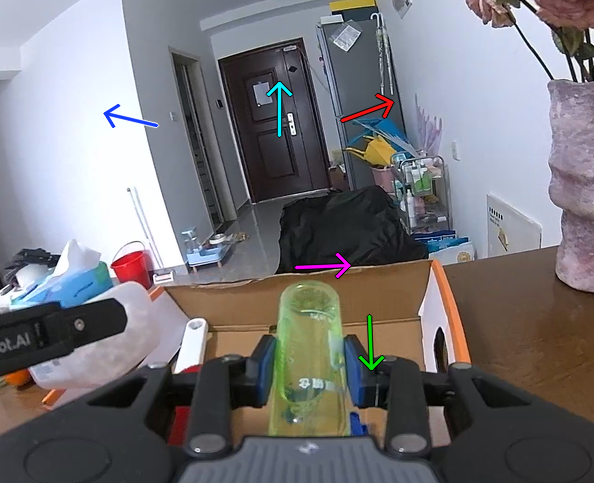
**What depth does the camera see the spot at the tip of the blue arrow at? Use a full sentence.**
Measured from the camera, the spot at the tip of the blue arrow is 7.8 feet away.

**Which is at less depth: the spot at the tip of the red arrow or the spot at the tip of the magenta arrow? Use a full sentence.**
The spot at the tip of the red arrow and the spot at the tip of the magenta arrow differ in depth, and the closer of them is the spot at the tip of the magenta arrow.

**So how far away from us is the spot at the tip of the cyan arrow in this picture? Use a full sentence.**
The camera sees the spot at the tip of the cyan arrow at a depth of 14.2 feet.

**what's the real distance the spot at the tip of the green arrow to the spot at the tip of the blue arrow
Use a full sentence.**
Going straight from the spot at the tip of the green arrow to the spot at the tip of the blue arrow covers 9.9 feet.

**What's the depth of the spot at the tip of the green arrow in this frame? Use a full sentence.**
Seen from the camera, the spot at the tip of the green arrow lies at a depth of 0.3 feet.

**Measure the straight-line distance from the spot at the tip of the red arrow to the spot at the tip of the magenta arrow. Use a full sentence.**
The estimated distance from the spot at the tip of the magenta arrow to the spot at the tip of the red arrow is 6.2 feet.

